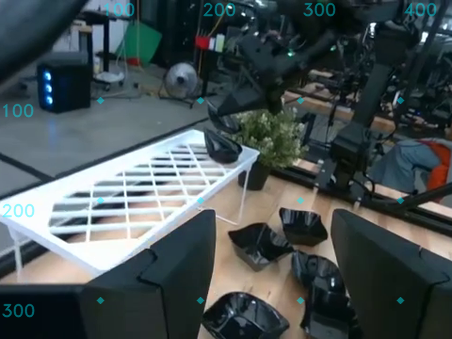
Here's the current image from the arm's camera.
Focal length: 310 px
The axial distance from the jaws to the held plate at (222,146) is 13.9 in.
